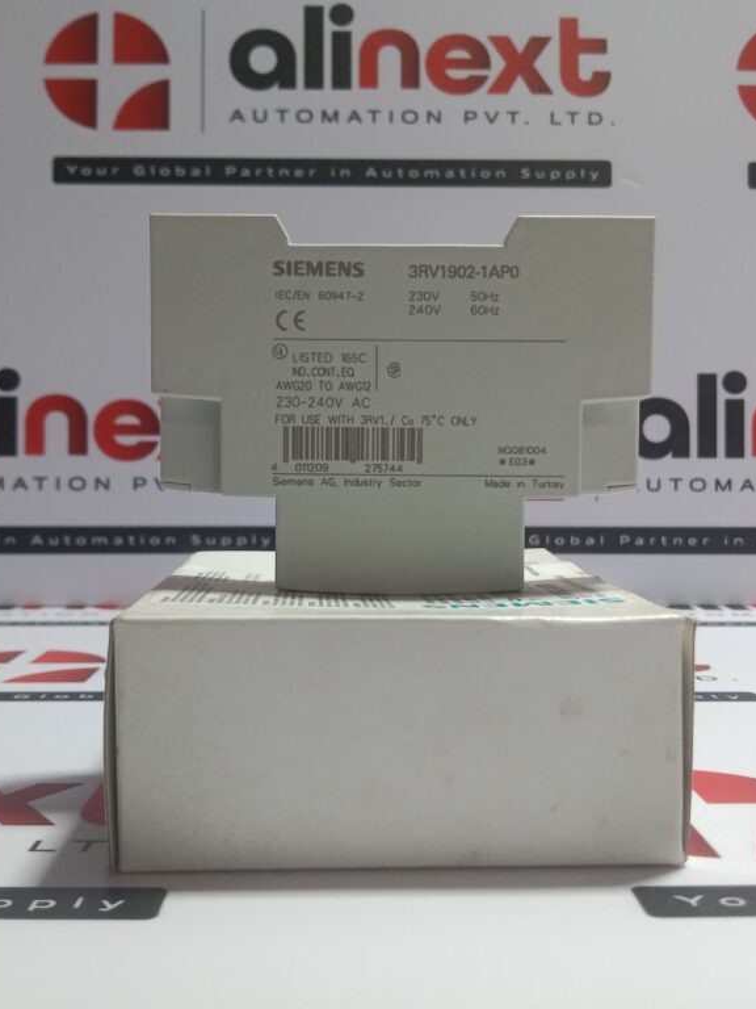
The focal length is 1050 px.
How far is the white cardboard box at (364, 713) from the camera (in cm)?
21.3
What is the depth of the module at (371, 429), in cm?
19.8
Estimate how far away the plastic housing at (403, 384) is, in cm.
19.8
